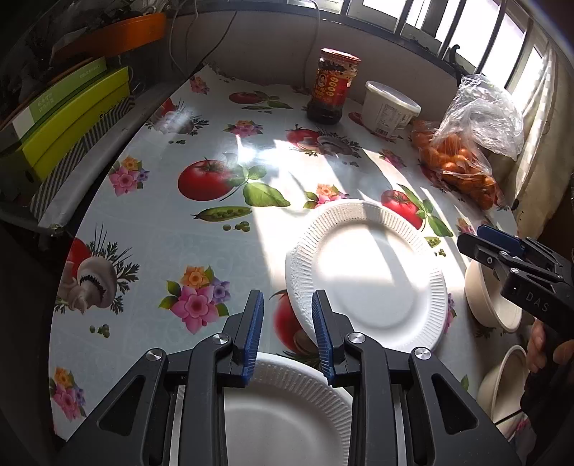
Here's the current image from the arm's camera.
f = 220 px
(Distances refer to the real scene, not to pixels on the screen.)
The spot at pixel (389, 86) and the spot at pixel (455, 254) are 45.8 cm apart.
The depth at the spot at pixel (240, 104) is 34.6 cm.
The straight-line distance between the spot at pixel (240, 104) and the spot at pixel (225, 355) is 40.7 cm.
In this photo, of the spot at pixel (95, 227) and the spot at pixel (389, 86), the more distant one is the spot at pixel (389, 86).
The real-world distance between the spot at pixel (324, 421) and the spot at pixel (95, 227) is approximately 27.1 cm.
The range from the camera to the spot at pixel (225, 355) is 7.3 cm.
The z-distance from the camera to the spot at pixel (455, 254) is 23.8 cm.
The spot at pixel (225, 126) is more remote from the camera than the spot at pixel (324, 421) by 18.1 cm.
